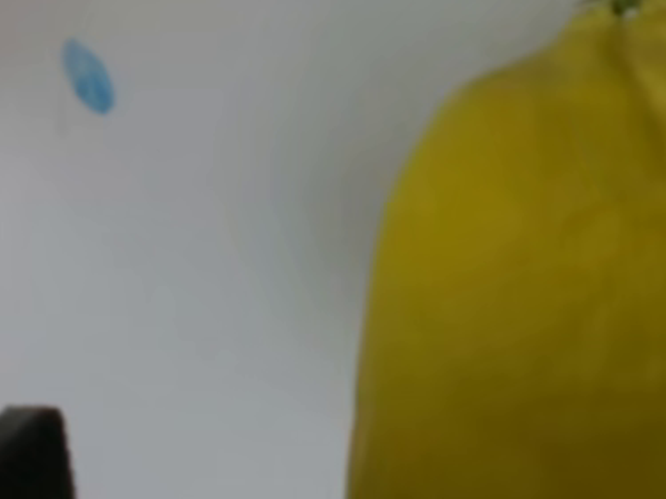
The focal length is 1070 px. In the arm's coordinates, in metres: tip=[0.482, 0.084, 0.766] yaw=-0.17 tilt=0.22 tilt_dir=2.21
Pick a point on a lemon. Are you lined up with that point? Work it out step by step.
Lemon: pixel (629, 334)
Spot straight below the gripper: (485, 456)
Gap right in the image ≈ 0.015 m
Gap up in the image ≈ 0.019 m
Image right, in the arm's axes = (cos(yaw), sin(yaw)) = (cos(-0.17), sin(-0.17)) = (0.986, -0.169)
Image up, in the arm's axes = (-sin(yaw), cos(yaw)) = (0.169, 0.986)
Move = gap right × image right + gap up × image up = 0.015 × (0.986, -0.169) + 0.019 × (0.169, 0.986) = (0.018, 0.016) m
New position = tip + move = (0.482, 0.084) + (0.018, 0.016) = (0.500, 0.100) m
Length of the move = √(0.018² + 0.016²) = 0.024 m
Lined up (within 0.02 m)? 0.024 ≥ 0.02, so no
